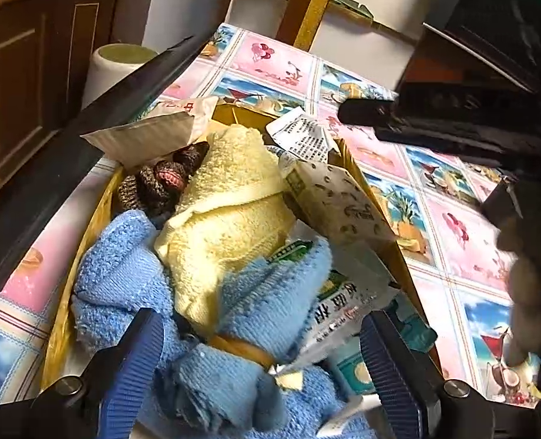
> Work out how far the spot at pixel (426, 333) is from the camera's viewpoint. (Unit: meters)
0.164 meters
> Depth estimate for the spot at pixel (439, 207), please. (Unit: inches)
16.3 inches
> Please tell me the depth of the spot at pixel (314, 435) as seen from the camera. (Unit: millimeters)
142 millimeters
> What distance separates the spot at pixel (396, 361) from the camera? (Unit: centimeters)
8.6 centimeters
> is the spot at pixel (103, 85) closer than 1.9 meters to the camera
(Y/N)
Y
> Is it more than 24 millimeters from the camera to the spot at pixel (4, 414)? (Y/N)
Y
